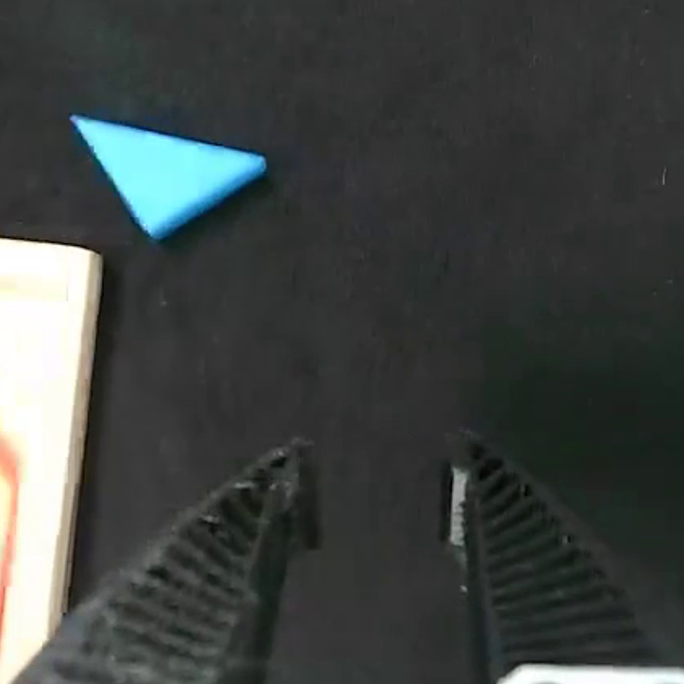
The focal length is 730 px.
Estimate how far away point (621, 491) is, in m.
0.193
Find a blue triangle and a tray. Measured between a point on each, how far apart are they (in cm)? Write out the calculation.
Blue triangle: at (169, 167), depth ≈ 18.3 cm
Tray: at (73, 444), depth ≈ 18.3 cm
Difference across the image ≈ 7.3 cm
Depth difference = 18.3 - 18.3 = 0.0 cm
Straight-line distance = √(difference across the image² + depth difference²) = √(7.3² + 0.0²) = 7.3 cm
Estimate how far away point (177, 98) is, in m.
0.193
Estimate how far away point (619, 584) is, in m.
0.095
